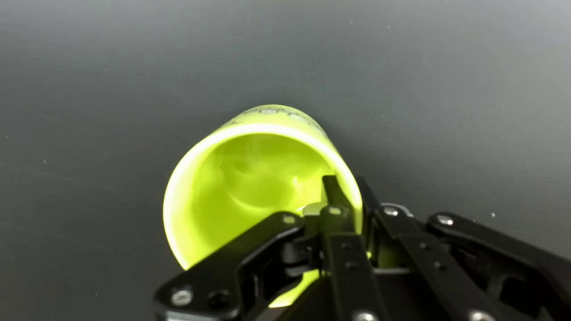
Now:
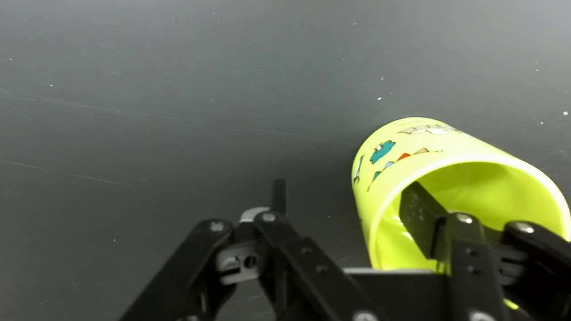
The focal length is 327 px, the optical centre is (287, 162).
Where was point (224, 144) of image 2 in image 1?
hidden
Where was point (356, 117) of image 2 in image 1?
hidden
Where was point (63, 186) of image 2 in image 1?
[49, 244]
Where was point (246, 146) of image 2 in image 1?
hidden
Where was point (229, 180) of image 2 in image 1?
hidden
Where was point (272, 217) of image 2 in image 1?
on the gripper
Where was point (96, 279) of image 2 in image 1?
out of view
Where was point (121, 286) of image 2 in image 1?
out of view
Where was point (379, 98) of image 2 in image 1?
hidden
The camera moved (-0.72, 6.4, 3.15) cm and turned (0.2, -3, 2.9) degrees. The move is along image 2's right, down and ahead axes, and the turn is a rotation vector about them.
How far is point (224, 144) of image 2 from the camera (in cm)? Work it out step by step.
Same point in image 1: hidden, so can't triangulate
Depth by eye ≈ 24.4 cm
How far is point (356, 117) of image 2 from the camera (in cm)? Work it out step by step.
Same point in image 1: hidden, so can't triangulate
Depth by eye ≈ 22.9 cm
